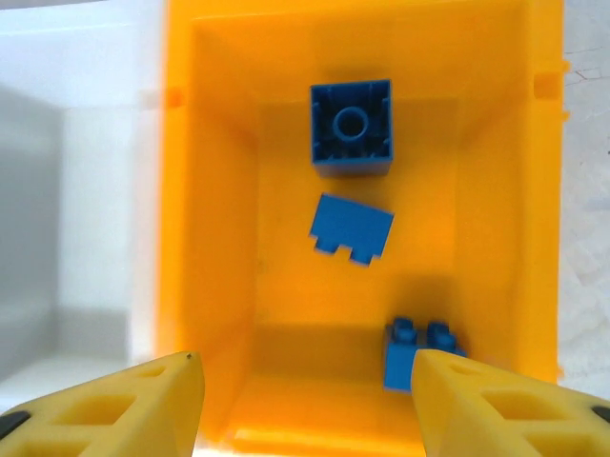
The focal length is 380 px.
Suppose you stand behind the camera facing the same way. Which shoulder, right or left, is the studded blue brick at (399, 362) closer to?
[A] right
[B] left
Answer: A
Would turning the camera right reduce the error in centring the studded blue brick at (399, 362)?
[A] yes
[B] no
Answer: A
